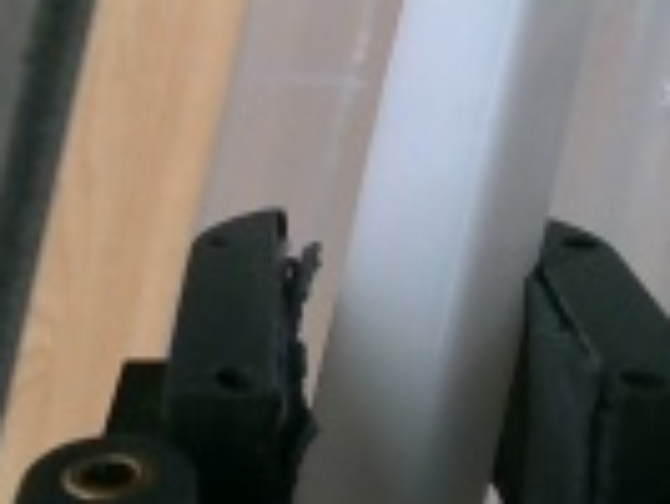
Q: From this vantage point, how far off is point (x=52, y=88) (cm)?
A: It's roughly 142.9 centimeters from the lens.
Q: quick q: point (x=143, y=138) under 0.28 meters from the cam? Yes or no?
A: no
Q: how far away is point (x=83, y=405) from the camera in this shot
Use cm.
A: Approximately 45.9 centimeters.
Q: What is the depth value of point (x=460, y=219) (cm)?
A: Estimated at 9.3 centimeters.
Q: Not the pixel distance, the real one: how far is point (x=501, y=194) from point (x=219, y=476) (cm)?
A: That's roughly 3.4 centimeters.
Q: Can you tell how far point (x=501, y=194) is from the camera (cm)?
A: Somewhere near 9.3 centimeters.
